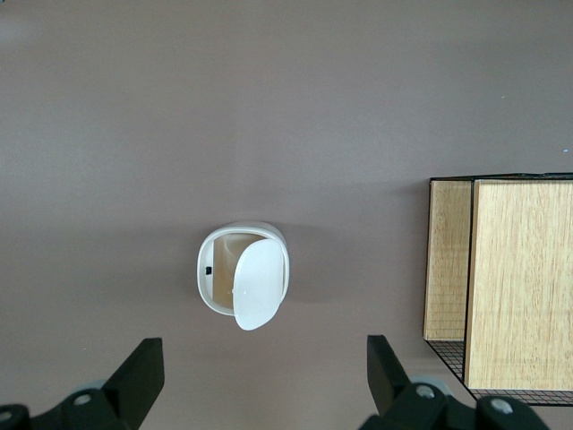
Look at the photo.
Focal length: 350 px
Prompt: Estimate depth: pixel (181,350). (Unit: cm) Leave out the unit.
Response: 64.9

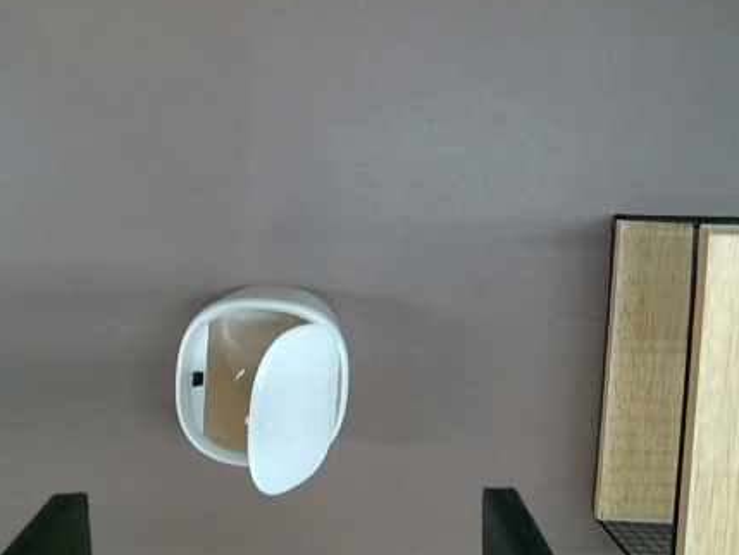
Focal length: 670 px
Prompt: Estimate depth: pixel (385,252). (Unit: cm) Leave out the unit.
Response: 63.9

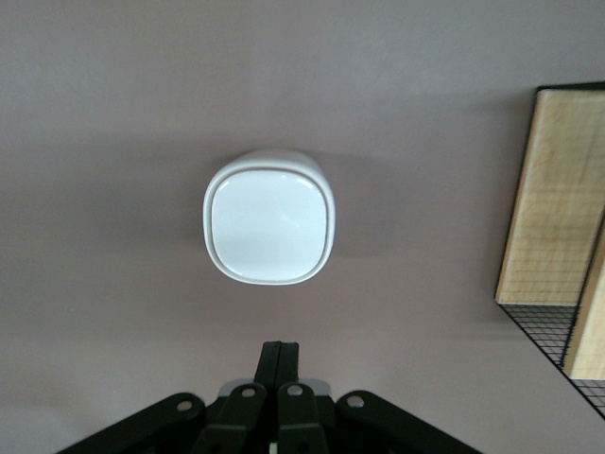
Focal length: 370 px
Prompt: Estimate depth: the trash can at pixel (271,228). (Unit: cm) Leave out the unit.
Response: 36.2

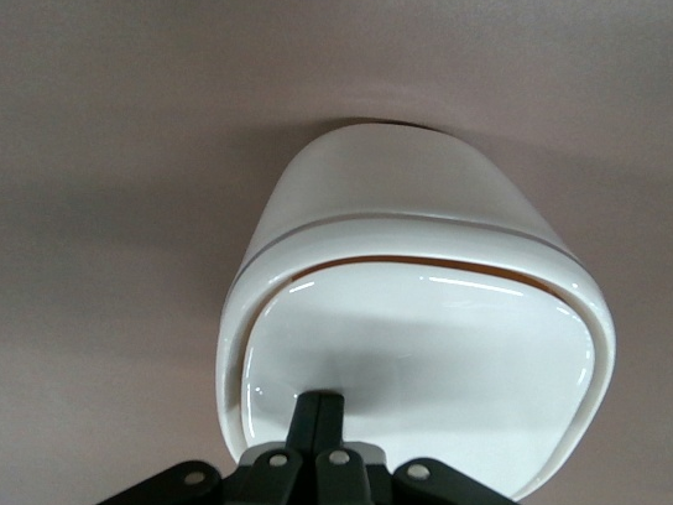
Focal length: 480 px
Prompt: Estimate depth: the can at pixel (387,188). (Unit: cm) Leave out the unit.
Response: 15.6

